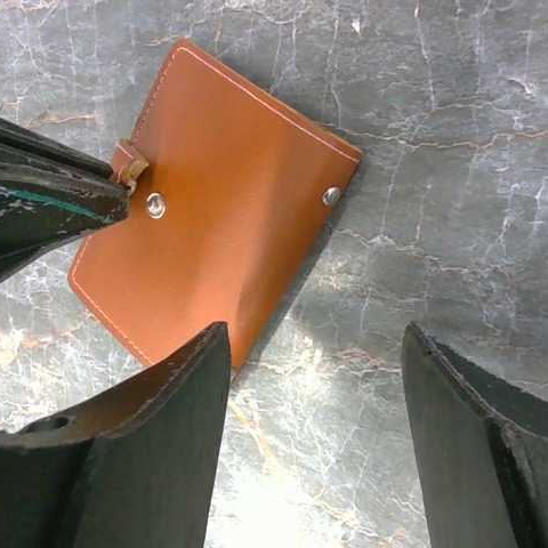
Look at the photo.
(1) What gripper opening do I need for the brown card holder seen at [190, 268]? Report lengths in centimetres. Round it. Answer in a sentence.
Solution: The real width of the brown card holder seen at [190, 268] is roughly 7 centimetres.
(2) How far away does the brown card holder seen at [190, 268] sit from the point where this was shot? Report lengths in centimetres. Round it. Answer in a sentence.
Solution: The brown card holder seen at [190, 268] is at a depth of 17 centimetres.
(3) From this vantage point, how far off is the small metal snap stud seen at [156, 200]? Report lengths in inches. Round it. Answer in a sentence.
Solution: In camera coordinates, the small metal snap stud seen at [156, 200] has a depth of 7 inches.
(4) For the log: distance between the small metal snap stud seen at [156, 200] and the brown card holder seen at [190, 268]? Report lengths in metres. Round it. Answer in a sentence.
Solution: The straight-line distance between the small metal snap stud seen at [156, 200] and the brown card holder seen at [190, 268] is 0.03 metres.
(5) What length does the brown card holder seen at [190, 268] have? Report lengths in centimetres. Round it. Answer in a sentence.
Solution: Measured along its longest side, the brown card holder seen at [190, 268] is about 11 centimetres.
